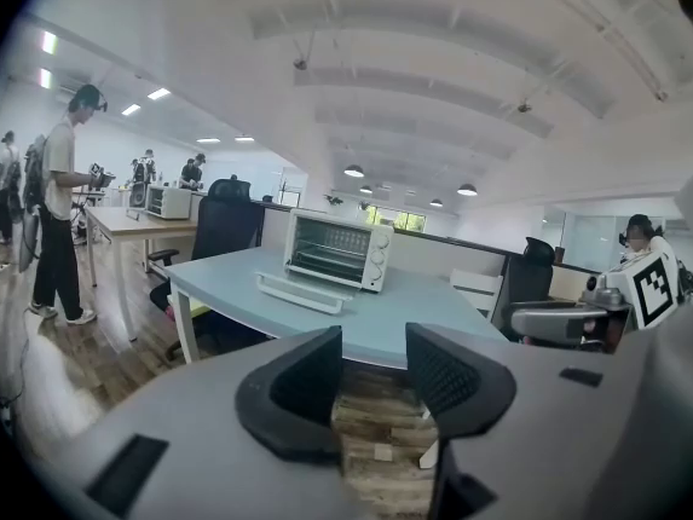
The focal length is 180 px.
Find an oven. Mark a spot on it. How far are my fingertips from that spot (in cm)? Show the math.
Where the fingertips would meet: pixel (385, 318), depth ≈ 11.0 cm
Oven: pixel (338, 253), depth ≈ 94.9 cm
Ahead = object depth − fingertip depth = 94.9 − 11.0 = 83.9 cm
Right of the fingertips ≈ -19.3 cm
Down from the fingertips ≈ 4.7 cm
Total distance = √(ahead² + right² + down²) = √(83.9² + (-19.3)² + 4.7²) = 86.2 cm
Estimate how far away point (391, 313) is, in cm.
57.2
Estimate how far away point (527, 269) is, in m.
0.988
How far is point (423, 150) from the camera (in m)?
4.387
